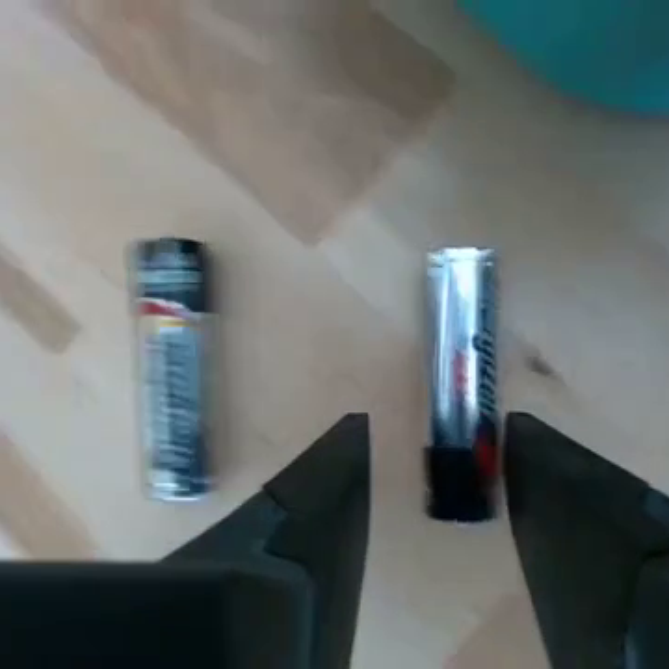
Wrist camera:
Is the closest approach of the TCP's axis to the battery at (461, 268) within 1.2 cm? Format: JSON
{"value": false}

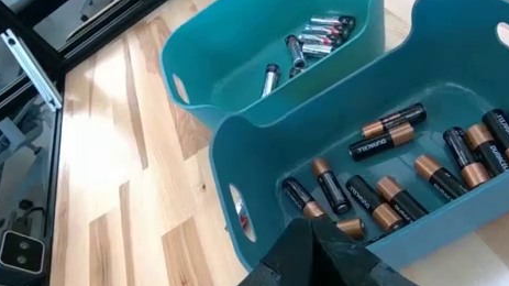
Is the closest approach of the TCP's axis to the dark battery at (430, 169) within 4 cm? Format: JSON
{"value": false}

